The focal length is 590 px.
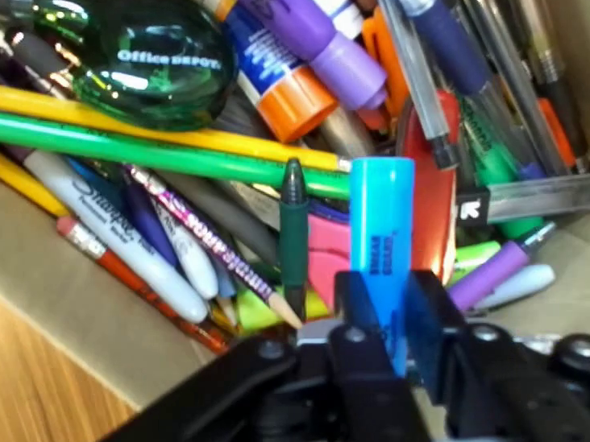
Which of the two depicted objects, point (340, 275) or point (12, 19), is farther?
point (12, 19)

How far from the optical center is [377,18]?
0.198 m

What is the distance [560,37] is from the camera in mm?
214

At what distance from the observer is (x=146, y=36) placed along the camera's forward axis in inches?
7.19

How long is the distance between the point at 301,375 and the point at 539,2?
0.158 meters

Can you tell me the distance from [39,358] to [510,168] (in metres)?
0.233

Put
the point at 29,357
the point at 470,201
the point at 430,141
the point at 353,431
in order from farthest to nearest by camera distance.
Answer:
the point at 29,357 → the point at 470,201 → the point at 430,141 → the point at 353,431

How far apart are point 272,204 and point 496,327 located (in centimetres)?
11.6

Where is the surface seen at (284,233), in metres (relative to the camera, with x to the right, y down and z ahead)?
(-0.004, 0.005, 0.212)

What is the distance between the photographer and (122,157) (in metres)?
0.191

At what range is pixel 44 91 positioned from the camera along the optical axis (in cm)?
19.4

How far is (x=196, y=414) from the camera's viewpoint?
0.099 meters

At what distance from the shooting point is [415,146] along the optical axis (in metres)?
0.206

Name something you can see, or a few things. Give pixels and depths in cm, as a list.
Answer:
- dark-green pen [293, 238]: 21.3 cm
- blue marker [382, 205]: 16.7 cm

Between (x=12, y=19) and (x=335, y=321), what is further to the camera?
(x=12, y=19)

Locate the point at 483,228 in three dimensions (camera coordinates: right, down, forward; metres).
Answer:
(0.077, 0.003, 0.245)

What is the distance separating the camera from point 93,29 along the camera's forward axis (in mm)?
181

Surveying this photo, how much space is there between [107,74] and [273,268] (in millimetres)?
97
